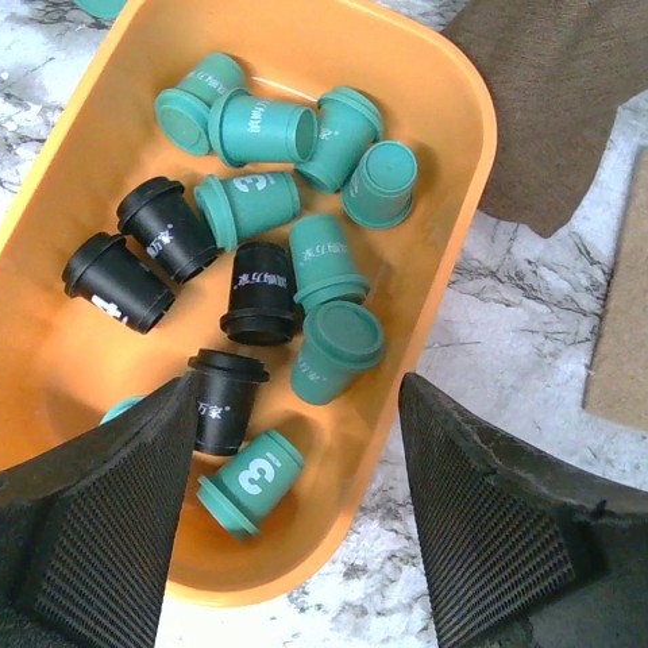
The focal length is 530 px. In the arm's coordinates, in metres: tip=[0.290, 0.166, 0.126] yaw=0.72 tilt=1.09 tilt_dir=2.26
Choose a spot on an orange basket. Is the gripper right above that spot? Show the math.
Orange basket: pixel (29, 365)
Spot straight below the gripper: (284, 411)
Error right in the image ~ -0.115 m
Error up in the image ~ 0.020 m
Image right, in the arm's axes = (cos(yaw), sin(yaw)) = (cos(0.72), sin(0.72)) = (0.752, 0.659)
Image up, in the arm's axes = (-sin(yaw), cos(yaw)) = (-0.659, 0.752)
Move = error right * image right + error up * image up = -0.115 * (0.752, 0.659) + 0.020 * (-0.659, 0.752) = (-0.100, -0.061) m
Goal = tip + move = (0.290, 0.166) + (-0.100, -0.061) = (0.190, 0.105) m
Distance to move = sqrt((-0.100)**2 + (-0.061)**2) = 0.117 m
Lined up (within 0.02 m)? 0.117 >= 0.02, so no
